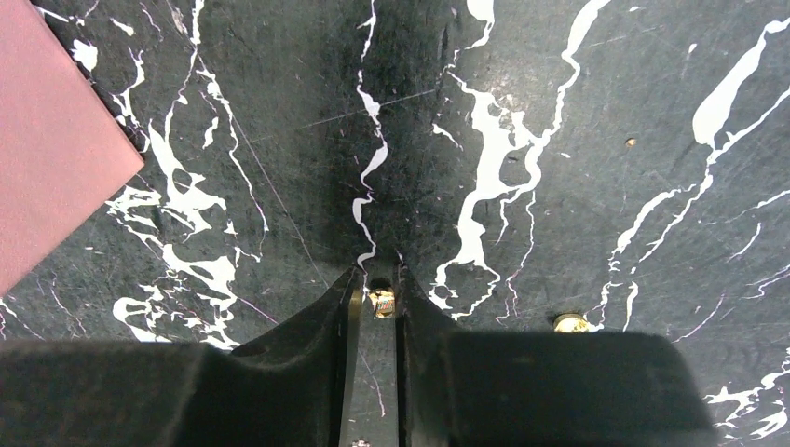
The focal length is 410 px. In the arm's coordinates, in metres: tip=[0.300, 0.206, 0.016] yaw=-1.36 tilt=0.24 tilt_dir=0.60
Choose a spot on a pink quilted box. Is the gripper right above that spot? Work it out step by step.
Pink quilted box: at (47, 140)
Spot straight below the gripper: (375, 269)
Error right in the image ≈ -0.077 m
Error up in the image ≈ 0.062 m
Image right, in the arm's axes = (cos(yaw), sin(yaw)) = (cos(-1.36), sin(-1.36)) = (0.209, -0.978)
Image up, in the arm's axes = (-sin(yaw), cos(yaw)) = (0.978, 0.209)
Move = error right * image right + error up * image up = -0.077 * (0.209, -0.978) + 0.062 * (0.978, 0.209) = (0.045, 0.088) m
New position = tip + move = (0.300, 0.206) + (0.045, 0.088) = (0.345, 0.294) m
Distance to move = sqrt(0.045^2 + 0.088^2) = 0.099 m
Lined up (within 0.02 m)? 0.099 >= 0.02, so no
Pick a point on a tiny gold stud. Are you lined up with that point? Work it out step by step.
Tiny gold stud: at (382, 301)
Spot straight below the gripper: (375, 269)
Error right in the image ≈ 0.002 m
Error up in the image ≈ -0.014 m
Image right, in the arm's axes = (cos(yaw), sin(yaw)) = (cos(-1.36), sin(-1.36)) = (0.209, -0.978)
Image up, in the arm's axes = (-sin(yaw), cos(yaw)) = (0.978, 0.209)
Move = error right * image right + error up * image up = 0.002 * (0.209, -0.978) + (-0.014) * (0.978, 0.209) = (-0.013, -0.005) m
New position = tip + move = (0.300, 0.206) + (-0.013, -0.005) = (0.287, 0.201) m
Distance to move = sqrt((-0.013)^2 + (-0.005)^2) = 0.014 m
Lined up (within 0.02 m)? 0.014 < 0.02, so yes
